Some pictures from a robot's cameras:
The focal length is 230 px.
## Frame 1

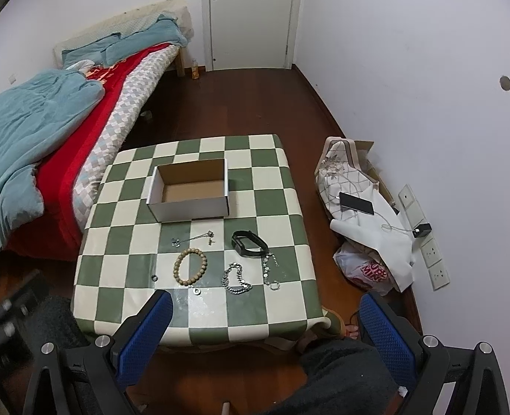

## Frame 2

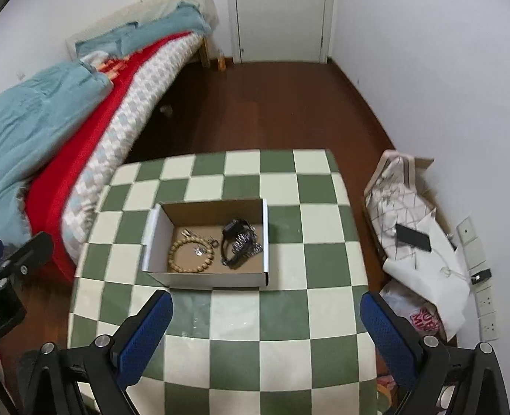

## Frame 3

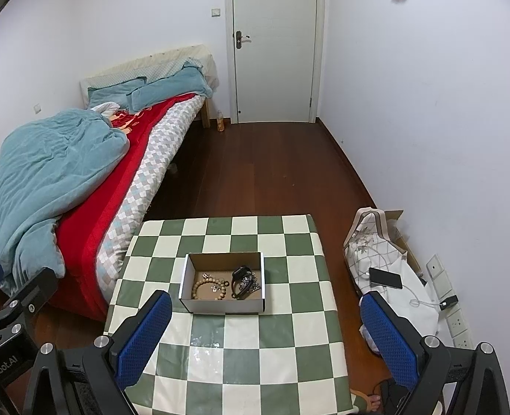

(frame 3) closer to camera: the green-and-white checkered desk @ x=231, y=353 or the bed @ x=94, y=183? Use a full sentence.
Of the green-and-white checkered desk @ x=231, y=353 and the bed @ x=94, y=183, the camera is closer to the green-and-white checkered desk.
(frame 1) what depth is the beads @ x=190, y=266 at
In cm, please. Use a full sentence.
Relative to the camera, the beads @ x=190, y=266 sit at a depth of 45.2 centimeters.
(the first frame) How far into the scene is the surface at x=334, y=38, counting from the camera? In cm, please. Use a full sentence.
The camera is separated from the surface at x=334, y=38 by 120.5 centimeters.
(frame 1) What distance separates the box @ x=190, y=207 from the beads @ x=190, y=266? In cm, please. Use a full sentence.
Taking depth into account, the box @ x=190, y=207 and the beads @ x=190, y=266 are 12.7 centimeters apart.
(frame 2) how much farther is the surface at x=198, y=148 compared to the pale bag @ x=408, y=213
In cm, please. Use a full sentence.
The depth gap between the pale bag @ x=408, y=213 and the farther surface at x=198, y=148 is 52.7 centimeters.
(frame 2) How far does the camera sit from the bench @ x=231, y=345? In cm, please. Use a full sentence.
In camera coordinates, the bench @ x=231, y=345 has a depth of 29.2 centimeters.
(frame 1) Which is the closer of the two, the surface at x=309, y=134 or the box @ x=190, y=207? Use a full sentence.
Between the surface at x=309, y=134 and the box @ x=190, y=207, the lens is nearest to the box @ x=190, y=207.
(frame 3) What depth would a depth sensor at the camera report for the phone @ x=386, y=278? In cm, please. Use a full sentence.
The phone @ x=386, y=278 sits 76.4 centimeters from the camera.
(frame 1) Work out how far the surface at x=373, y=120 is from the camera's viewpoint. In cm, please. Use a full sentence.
In camera coordinates, the surface at x=373, y=120 has a depth of 100.2 centimeters.
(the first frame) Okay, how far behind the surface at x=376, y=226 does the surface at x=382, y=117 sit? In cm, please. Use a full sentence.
The front-to-back separation from the surface at x=376, y=226 back to the surface at x=382, y=117 is 15.0 centimeters.
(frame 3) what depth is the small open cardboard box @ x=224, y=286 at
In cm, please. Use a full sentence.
The depth at the small open cardboard box @ x=224, y=286 is 52.5 centimeters.
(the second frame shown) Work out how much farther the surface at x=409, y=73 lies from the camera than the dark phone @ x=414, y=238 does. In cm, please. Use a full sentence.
The front-to-back separation from the dark phone @ x=414, y=238 back to the surface at x=409, y=73 is 15.8 centimeters.
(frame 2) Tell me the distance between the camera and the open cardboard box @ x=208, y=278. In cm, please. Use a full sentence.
The distance between the lens and the open cardboard box @ x=208, y=278 is 30.0 centimeters.
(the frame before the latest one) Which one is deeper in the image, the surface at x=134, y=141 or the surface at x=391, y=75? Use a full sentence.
Out of the surface at x=391, y=75 and the surface at x=134, y=141, the one further from the camera is the surface at x=391, y=75.
